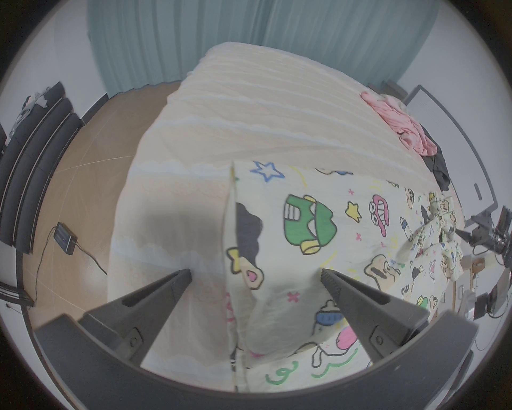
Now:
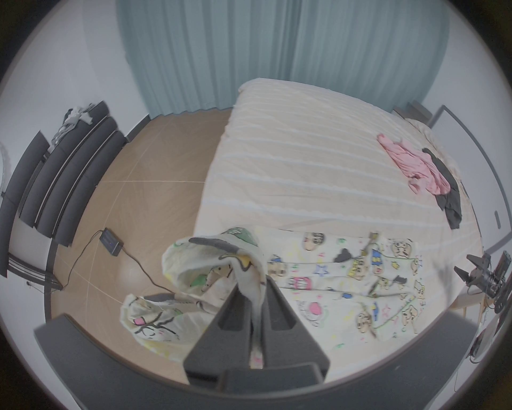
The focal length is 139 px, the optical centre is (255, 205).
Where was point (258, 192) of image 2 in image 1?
[226, 109]
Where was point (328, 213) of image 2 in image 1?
[333, 139]
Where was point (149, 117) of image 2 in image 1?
[107, 96]
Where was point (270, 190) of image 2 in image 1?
[245, 108]
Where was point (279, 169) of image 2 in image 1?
[257, 92]
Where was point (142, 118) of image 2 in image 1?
[100, 97]
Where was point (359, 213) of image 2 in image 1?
[367, 148]
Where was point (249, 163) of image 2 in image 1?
[215, 87]
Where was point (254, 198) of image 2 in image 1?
[220, 115]
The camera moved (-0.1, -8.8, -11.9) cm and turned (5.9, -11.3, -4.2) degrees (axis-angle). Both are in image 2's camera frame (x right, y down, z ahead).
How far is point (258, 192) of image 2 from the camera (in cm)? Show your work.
Same point in image 1: (226, 109)
Lens distortion: too large to triangulate
Depth ~ 30.5 cm
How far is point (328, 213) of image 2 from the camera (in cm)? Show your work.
Same point in image 1: (333, 139)
Lens distortion: too large to triangulate
Depth ~ 28.1 cm
